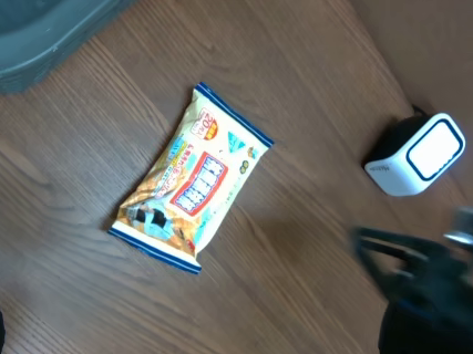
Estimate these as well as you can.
In camera coordinates, the glossy packet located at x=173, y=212 has a depth of 0.455 metres.
Relative to the end effector, the glossy packet falls on the left.
